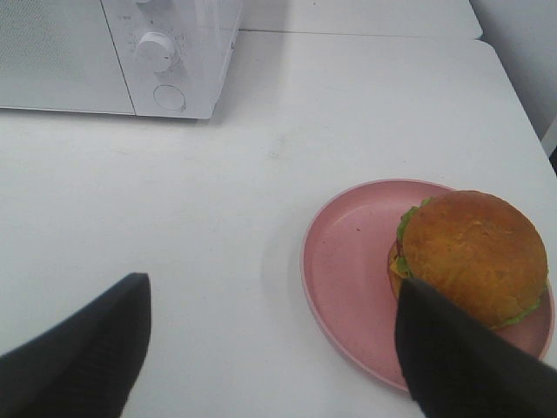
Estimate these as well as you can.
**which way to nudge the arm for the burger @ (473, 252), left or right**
right

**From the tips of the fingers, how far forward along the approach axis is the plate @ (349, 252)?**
10.1 in

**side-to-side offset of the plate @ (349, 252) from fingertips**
2.8 in right

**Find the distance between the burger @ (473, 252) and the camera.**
11.3 in

